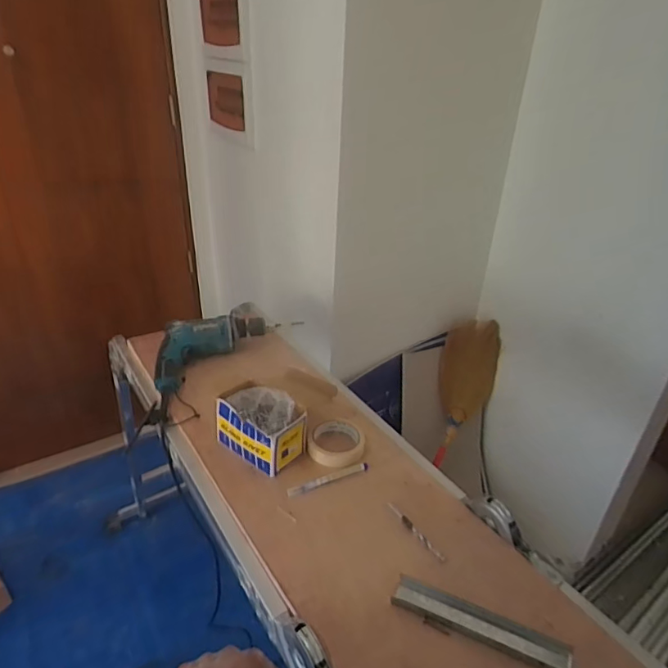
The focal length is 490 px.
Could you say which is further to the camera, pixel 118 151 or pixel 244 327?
pixel 118 151

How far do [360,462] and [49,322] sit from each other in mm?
1492

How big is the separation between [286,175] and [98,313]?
38.39 inches

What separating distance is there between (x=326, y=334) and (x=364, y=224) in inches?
13.96

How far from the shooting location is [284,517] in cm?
71.6

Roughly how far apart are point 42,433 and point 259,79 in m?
1.540

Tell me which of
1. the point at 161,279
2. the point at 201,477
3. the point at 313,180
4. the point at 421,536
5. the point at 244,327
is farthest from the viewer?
the point at 161,279

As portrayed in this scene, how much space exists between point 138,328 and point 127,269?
0.794 ft

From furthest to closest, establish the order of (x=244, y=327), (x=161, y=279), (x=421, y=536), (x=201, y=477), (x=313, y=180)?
1. (x=161, y=279)
2. (x=313, y=180)
3. (x=244, y=327)
4. (x=201, y=477)
5. (x=421, y=536)

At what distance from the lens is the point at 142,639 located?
140.9 cm

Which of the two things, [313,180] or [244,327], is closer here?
[244,327]

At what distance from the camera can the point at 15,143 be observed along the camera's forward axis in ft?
4.930

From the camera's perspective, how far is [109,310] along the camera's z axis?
6.185 feet

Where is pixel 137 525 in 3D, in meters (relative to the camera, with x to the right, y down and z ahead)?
(-0.699, 0.682, 1.761)

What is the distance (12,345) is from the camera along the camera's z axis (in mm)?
1775

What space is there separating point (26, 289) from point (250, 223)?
84.3 cm

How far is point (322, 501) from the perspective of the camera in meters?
0.745

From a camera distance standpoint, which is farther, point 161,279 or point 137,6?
point 161,279

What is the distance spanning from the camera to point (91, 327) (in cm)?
188.4

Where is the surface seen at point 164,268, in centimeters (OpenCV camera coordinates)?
(-64.2, -24.7, 187.5)

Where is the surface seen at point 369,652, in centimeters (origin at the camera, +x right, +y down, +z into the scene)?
(4.1, 37.0, 57.3)

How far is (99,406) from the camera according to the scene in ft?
6.506

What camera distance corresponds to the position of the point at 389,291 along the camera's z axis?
160.7cm
